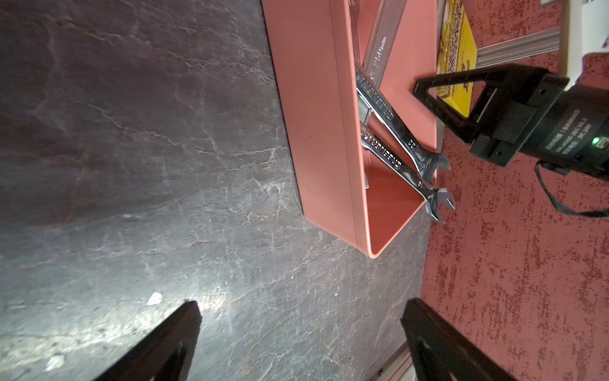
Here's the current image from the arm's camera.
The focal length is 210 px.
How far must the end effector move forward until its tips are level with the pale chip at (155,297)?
Roughly 37mm.
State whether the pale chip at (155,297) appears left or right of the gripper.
Left!
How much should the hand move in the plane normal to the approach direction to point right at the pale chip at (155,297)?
101mm to the left, 40mm down.
